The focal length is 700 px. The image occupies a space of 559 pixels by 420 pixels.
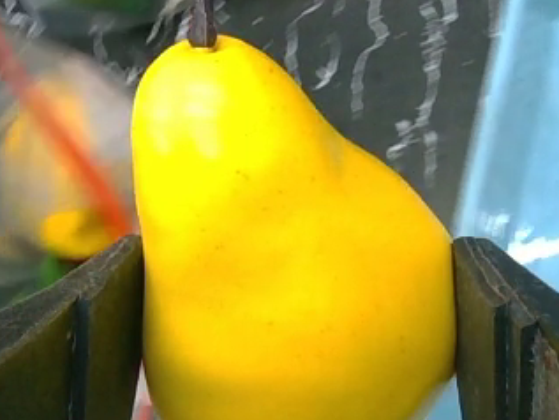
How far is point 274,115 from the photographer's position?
11.8 cm

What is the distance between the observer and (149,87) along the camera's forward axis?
0.400 feet

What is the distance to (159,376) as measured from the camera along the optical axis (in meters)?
0.128

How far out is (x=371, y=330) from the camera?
0.390 ft

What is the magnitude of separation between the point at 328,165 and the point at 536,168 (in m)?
0.194

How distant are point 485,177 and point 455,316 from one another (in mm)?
94

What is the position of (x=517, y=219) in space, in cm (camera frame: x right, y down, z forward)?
(10.2, 0.4, 28.8)

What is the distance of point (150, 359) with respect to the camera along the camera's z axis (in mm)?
129

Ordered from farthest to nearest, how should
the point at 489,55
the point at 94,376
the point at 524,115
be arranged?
the point at 489,55, the point at 524,115, the point at 94,376

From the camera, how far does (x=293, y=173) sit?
118 mm

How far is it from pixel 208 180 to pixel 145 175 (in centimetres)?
1.3

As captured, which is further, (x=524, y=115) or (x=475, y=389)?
(x=524, y=115)

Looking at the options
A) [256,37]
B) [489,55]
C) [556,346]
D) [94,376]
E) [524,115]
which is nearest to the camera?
[556,346]

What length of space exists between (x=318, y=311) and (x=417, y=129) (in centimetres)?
21.1

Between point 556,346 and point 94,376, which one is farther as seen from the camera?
point 94,376

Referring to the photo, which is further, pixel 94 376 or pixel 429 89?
pixel 429 89

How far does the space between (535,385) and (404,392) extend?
0.037m

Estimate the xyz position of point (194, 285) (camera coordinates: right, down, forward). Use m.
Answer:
(-0.014, 0.013, 0.120)

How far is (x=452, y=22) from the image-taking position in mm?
314

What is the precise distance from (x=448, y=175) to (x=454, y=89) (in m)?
0.040

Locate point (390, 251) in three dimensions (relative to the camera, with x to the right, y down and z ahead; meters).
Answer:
(0.020, 0.007, 0.125)

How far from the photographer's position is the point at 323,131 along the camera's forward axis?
0.127 meters

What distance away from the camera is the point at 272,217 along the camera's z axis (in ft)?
0.386
